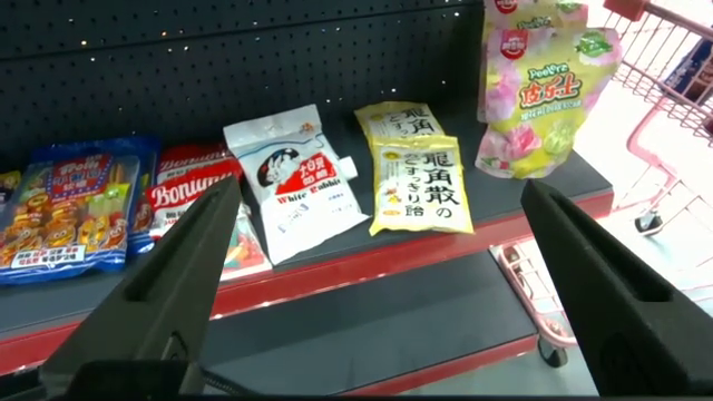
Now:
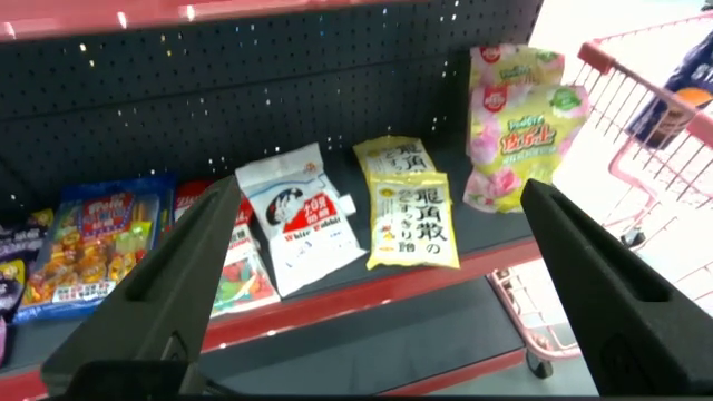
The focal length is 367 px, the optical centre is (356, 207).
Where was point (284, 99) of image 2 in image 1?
[279, 52]
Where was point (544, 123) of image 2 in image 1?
[568, 72]
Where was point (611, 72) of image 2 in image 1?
[643, 18]
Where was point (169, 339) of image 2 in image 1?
on the gripper
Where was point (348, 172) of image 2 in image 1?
[348, 136]
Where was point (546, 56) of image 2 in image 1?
[567, 6]
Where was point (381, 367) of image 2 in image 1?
[384, 353]
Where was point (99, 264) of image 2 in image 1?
[68, 227]
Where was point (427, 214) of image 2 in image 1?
[436, 177]
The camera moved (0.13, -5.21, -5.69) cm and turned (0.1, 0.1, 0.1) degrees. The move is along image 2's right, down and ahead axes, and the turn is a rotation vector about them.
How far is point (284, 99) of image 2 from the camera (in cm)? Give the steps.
In image 1: (279, 52)
Lens distortion: small
With the camera's turn undone = (279, 52) rotated by (-0.1, -0.1, -0.1) degrees = (278, 53)
Parallax in y = 53 - 99 = -46 px
Pixels from centre = 53 - 207 = -154 px
Depth = (focal length * move down - pixels from centre * move ahead) / parallax = (367 * (-5.21) - (-154) * (-5.69)) / (-46) = (-1912.07 - 876.26) / (-46) = -2788.33 / (-46) = 60.6 cm
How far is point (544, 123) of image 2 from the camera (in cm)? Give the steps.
In image 1: (568, 72)
Lens distortion: small
With the camera's turn undone = (568, 72) rotated by (-0.1, -0.1, -0.1) degrees = (567, 72)
Parallax in y = 72 - 123 = -51 px
Pixels from centre = 72 - 207 = -135 px
Depth = (focal length * move down - pixels from centre * move ahead) / parallax = (367 * (-5.21) - (-135) * (-5.69)) / (-51) = (-1912.07 - 768.15) / (-51) = -2680.22 / (-51) = 52.6 cm
